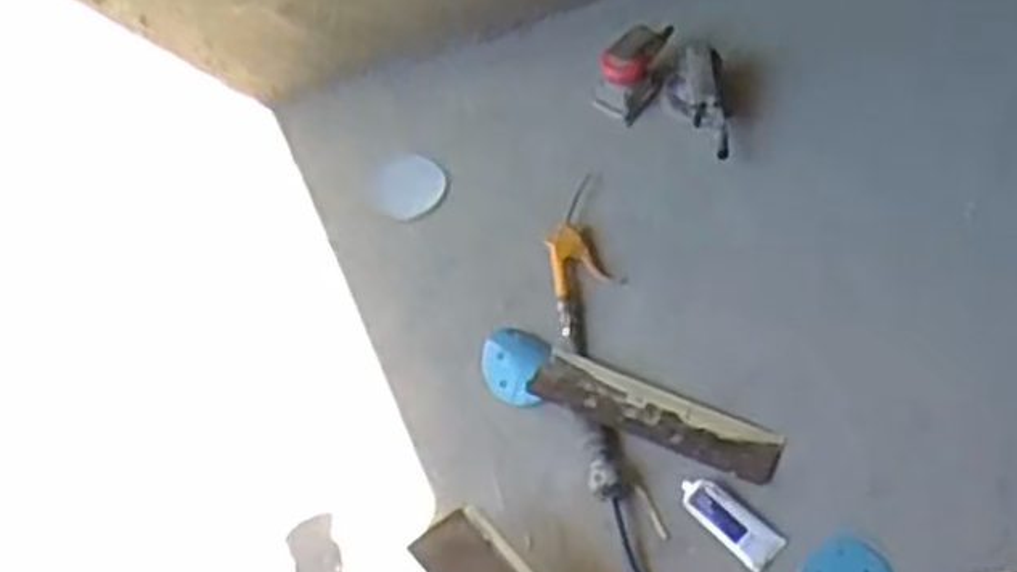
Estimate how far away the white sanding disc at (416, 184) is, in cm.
176.4
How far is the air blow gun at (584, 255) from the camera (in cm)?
172.5
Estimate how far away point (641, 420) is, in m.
1.572
